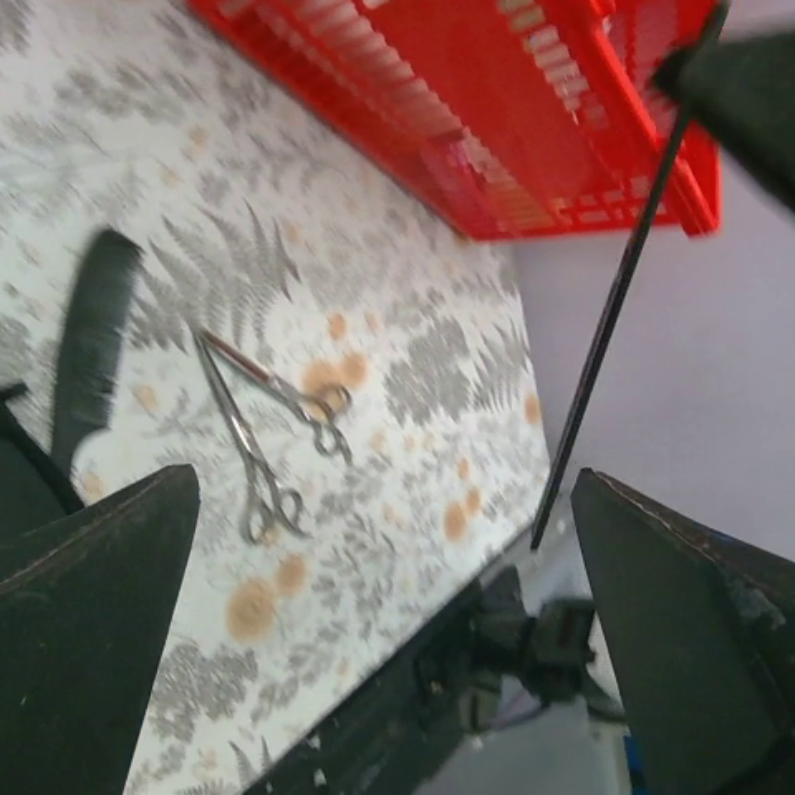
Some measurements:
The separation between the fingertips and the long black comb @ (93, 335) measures 0.278 metres.
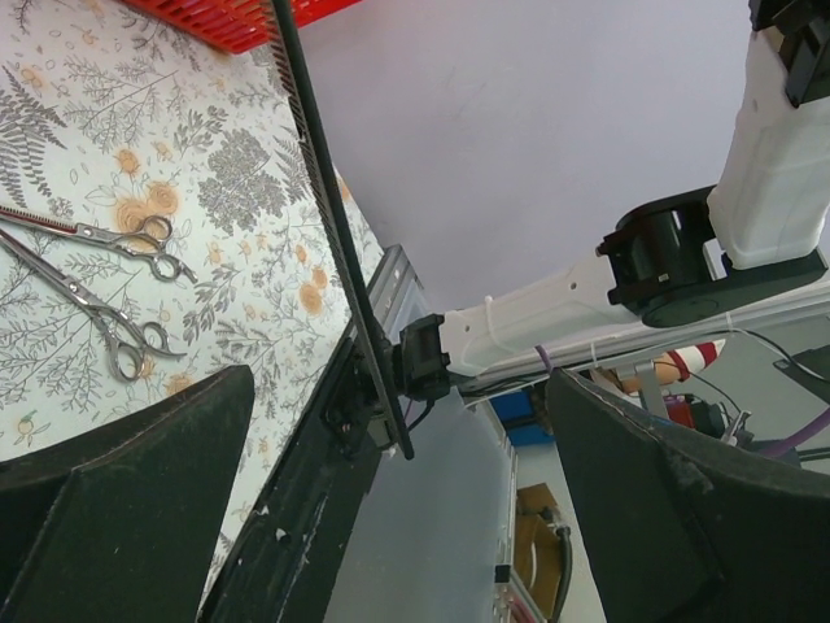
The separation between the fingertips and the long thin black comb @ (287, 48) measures 0.090 metres.
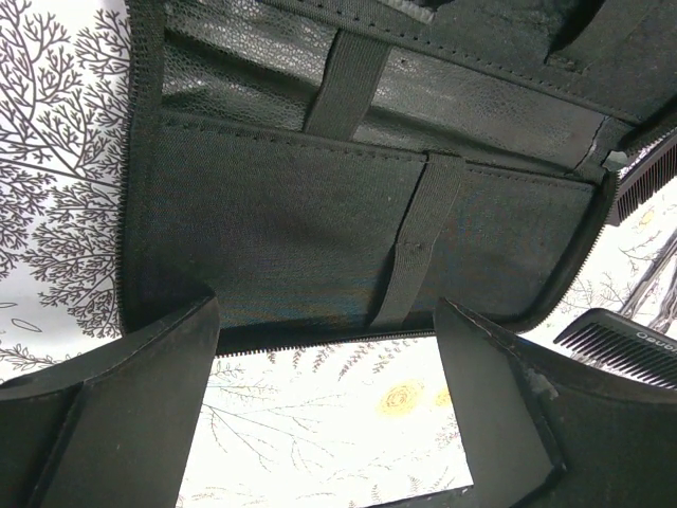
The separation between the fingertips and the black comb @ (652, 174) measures 0.210 metres.
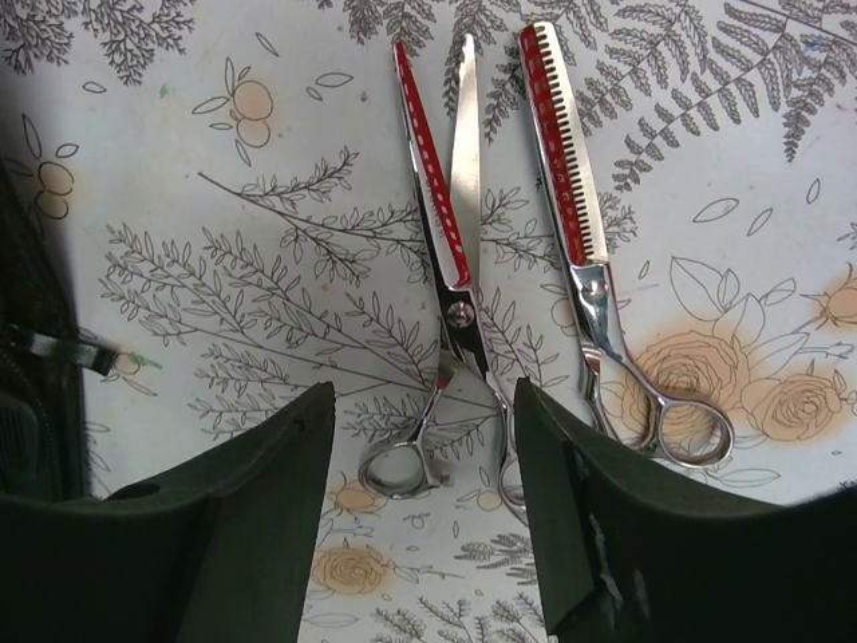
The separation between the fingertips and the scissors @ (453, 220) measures 0.049 metres.
